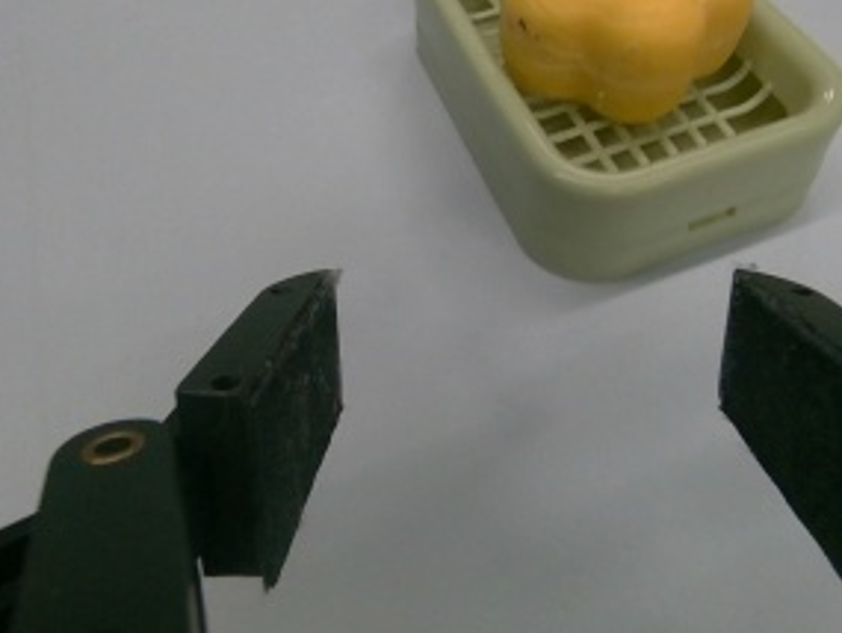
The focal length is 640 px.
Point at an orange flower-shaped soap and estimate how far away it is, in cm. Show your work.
Location: (627, 7)
Opposite edges: (500, 23), (745, 23)
Size in the image = 745 - 500 = 245 px
True size ~ 6.1 cm
Distance = focal length * true size / size in the image = 640 * 6.1 / 245 = 15.9 cm
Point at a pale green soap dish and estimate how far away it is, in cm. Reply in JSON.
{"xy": [663, 196], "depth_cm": 14.5}
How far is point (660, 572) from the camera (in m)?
0.127
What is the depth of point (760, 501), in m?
0.133
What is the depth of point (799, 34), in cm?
16.6
